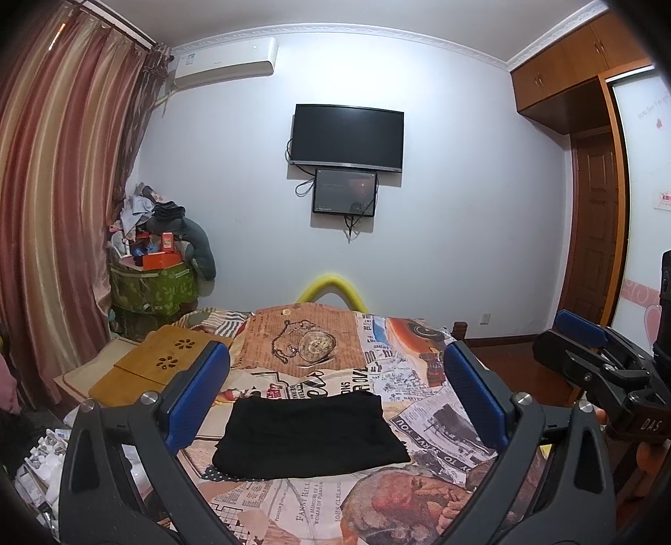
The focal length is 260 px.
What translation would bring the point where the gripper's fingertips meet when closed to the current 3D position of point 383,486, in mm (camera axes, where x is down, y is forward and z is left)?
(270, 133, -67)

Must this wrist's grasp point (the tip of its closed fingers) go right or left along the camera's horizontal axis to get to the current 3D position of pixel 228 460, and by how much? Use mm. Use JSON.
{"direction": "left", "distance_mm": 175}

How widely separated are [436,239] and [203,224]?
5.416ft

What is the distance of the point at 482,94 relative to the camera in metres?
1.444

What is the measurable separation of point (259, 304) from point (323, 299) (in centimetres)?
46.1

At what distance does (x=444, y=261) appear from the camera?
1.725 metres

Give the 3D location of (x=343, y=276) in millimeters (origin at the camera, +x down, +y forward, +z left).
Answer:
(36, 1737, -44)

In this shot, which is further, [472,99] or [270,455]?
[472,99]

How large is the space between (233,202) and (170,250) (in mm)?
544

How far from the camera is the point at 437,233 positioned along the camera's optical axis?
1.681 m

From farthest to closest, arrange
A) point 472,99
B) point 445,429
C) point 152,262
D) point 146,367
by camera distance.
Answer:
point 472,99 > point 152,262 > point 146,367 > point 445,429

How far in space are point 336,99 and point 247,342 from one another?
1.587m

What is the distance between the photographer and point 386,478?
28.3 centimetres

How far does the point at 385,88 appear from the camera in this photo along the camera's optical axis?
1.461 m

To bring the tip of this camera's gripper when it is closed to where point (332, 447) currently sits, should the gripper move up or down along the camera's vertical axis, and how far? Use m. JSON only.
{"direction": "down", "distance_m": 0.264}

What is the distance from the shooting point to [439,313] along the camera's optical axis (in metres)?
1.808

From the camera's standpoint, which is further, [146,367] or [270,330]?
[270,330]

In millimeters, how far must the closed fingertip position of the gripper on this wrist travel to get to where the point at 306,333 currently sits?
775

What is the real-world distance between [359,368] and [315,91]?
1714mm

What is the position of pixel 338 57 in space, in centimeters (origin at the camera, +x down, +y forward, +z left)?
(-154.8, 140.1, -1.1)

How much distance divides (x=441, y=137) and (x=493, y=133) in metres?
0.493

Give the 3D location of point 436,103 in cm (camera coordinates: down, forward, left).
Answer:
(-120.9, 148.1, -72.5)

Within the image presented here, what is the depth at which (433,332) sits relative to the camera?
3.073 ft

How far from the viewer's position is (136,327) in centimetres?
138.5

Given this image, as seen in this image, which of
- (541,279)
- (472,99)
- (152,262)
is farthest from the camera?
(541,279)

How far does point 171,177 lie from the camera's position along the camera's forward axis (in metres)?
1.571

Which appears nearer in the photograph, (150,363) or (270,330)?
(150,363)
